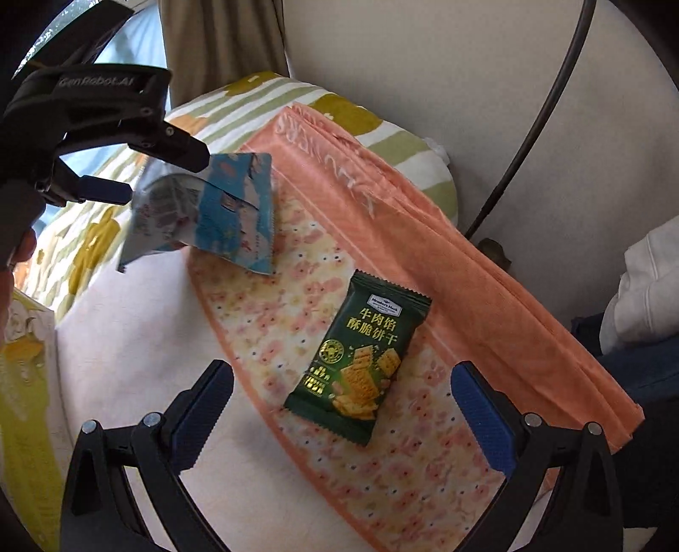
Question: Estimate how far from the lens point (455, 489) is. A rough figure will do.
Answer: Around 4 inches.

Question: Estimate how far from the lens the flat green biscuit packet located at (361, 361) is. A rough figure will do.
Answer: Around 5 inches.

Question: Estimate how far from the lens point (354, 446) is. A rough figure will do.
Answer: Around 5 inches.

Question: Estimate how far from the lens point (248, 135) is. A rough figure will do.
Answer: Around 20 inches.

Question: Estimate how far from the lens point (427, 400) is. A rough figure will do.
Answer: Around 5 inches.

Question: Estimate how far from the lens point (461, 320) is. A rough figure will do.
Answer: Around 5 inches.

